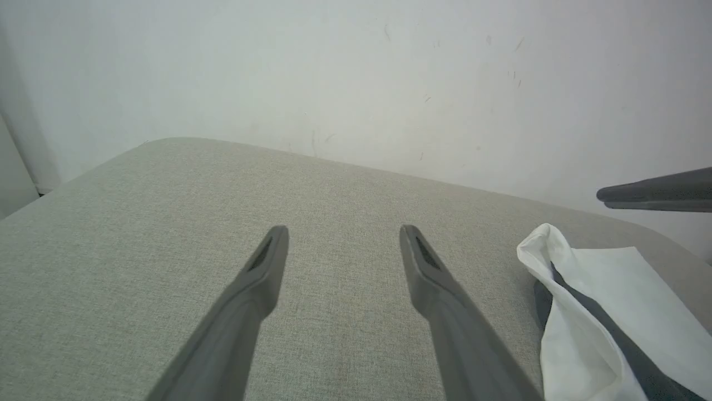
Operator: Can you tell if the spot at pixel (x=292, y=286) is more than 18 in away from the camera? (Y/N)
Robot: N
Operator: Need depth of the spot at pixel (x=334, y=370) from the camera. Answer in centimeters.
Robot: 19.7 cm
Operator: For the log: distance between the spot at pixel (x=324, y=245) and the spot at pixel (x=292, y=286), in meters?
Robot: 0.059 m
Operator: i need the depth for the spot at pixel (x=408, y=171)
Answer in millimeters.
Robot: 695 mm
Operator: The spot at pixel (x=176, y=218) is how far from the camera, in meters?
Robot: 0.294 m
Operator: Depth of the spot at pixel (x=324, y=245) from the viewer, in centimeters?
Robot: 28.9 cm
